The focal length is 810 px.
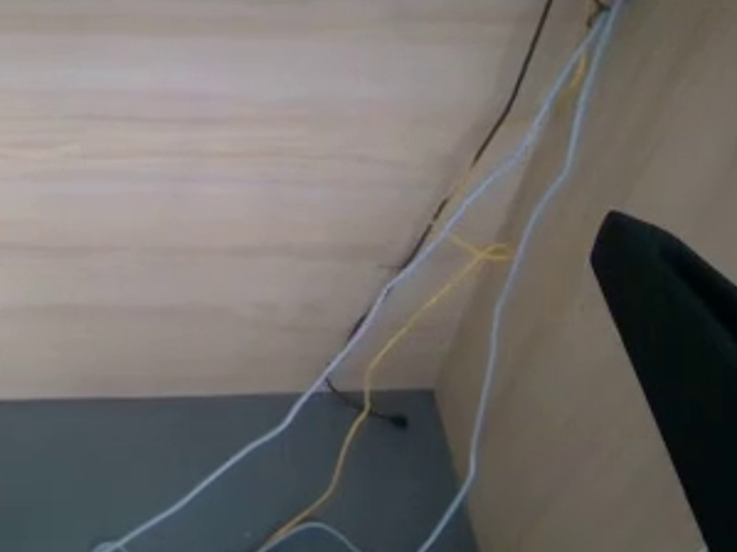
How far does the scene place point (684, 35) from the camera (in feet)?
2.57

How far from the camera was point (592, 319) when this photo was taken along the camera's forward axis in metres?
0.92

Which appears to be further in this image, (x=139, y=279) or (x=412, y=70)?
(x=139, y=279)

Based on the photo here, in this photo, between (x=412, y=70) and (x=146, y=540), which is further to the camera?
(x=146, y=540)

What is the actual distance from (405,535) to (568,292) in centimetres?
43.2

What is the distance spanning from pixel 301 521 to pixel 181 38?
67.1cm

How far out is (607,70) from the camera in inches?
34.68

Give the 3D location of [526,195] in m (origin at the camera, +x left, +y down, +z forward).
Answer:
(-0.181, -0.093, 1.025)

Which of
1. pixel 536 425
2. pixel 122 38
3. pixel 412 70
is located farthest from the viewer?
pixel 536 425

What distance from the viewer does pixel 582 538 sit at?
0.95m

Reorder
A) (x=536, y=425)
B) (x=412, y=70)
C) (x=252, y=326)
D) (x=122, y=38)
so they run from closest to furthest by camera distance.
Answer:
(x=122, y=38)
(x=412, y=70)
(x=536, y=425)
(x=252, y=326)

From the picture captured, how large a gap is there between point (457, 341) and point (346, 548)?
1.073 feet

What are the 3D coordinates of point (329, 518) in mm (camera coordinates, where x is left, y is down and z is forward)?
(57, 337, 1156)

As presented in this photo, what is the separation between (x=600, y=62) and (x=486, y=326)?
15.25 inches

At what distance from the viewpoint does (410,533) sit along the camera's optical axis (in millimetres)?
1171

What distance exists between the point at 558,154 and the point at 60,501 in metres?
0.78

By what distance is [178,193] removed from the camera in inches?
37.74

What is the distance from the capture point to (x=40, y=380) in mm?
1155

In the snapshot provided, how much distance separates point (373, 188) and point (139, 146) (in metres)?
0.28

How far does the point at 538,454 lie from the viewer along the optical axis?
3.379 ft

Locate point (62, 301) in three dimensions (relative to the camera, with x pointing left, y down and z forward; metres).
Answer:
(0.402, 0.036, 1.049)

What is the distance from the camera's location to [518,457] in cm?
106.9
